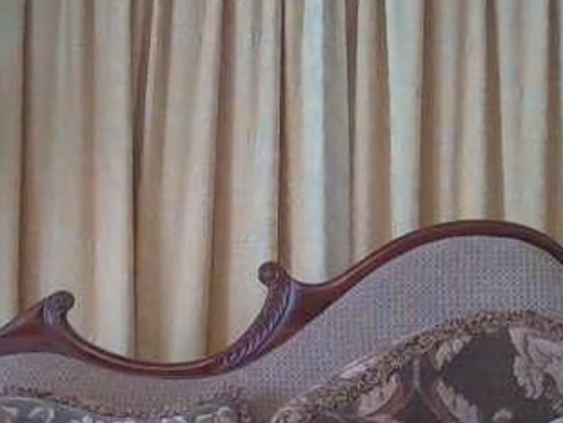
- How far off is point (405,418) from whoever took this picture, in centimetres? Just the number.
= 149.3
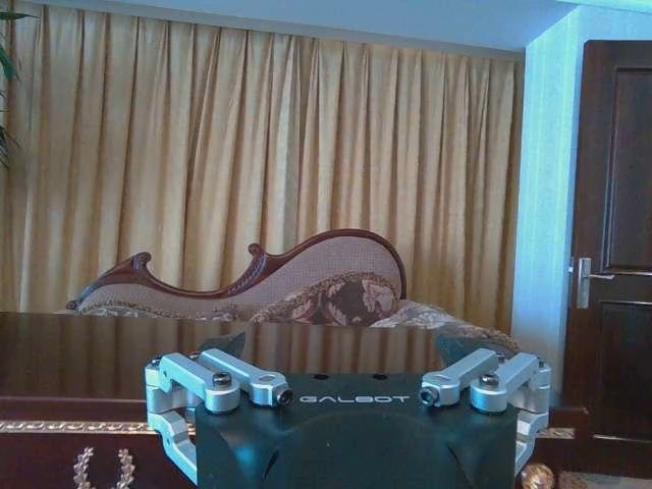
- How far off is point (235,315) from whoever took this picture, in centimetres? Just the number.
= 189.2
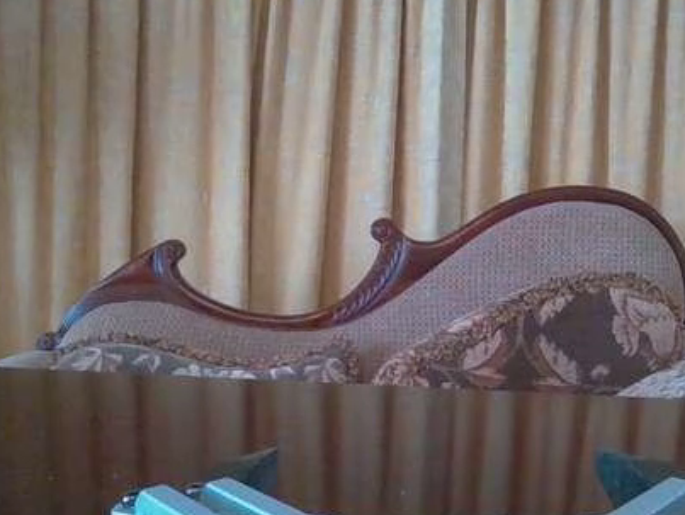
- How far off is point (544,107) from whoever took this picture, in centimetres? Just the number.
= 223.9
